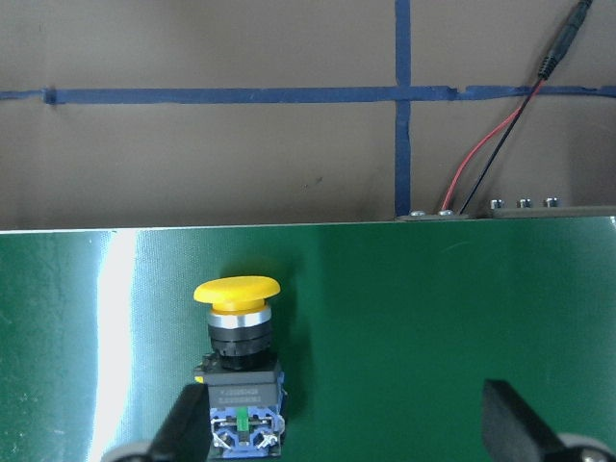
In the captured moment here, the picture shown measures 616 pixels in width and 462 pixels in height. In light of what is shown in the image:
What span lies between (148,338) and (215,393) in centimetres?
5.3

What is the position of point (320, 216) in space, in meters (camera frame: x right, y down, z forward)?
(0.007, -0.010, 0.296)

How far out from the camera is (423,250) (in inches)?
8.95

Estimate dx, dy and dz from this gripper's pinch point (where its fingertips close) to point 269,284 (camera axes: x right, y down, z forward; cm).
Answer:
(-3.1, -3.2, 5.4)

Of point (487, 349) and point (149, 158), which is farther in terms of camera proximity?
point (149, 158)

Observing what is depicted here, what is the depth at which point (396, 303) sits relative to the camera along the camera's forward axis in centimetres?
22.7

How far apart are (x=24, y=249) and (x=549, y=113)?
324 mm

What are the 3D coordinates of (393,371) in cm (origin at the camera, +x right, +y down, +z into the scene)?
(4.2, 7.1, 22.6)

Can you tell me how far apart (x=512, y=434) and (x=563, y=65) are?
0.868 ft

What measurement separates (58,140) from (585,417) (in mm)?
353

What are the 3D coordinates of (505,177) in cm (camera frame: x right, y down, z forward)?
(12.9, -3.5, 29.5)

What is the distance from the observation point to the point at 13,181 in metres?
0.30

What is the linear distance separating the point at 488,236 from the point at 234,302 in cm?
13.1

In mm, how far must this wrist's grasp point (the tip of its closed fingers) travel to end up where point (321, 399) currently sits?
72

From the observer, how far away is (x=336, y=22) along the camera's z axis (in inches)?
11.75

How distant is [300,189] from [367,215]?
0.05m

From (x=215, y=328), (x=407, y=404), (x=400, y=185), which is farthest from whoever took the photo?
(x=400, y=185)

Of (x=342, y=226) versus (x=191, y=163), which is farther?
(x=191, y=163)

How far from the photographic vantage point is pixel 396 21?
29.8cm

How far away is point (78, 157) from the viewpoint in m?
0.30

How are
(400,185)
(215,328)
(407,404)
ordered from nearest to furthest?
1. (215,328)
2. (407,404)
3. (400,185)

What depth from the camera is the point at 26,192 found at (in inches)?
11.78

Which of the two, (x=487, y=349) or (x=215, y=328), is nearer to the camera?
(x=215, y=328)

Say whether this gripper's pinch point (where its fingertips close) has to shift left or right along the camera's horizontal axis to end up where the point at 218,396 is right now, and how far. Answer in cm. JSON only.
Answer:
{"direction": "left", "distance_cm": 5.2}

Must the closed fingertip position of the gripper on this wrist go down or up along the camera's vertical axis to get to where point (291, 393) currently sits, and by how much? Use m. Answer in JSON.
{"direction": "down", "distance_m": 0.024}

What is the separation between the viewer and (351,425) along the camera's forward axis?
0.740 feet

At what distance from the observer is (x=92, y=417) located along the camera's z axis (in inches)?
8.95
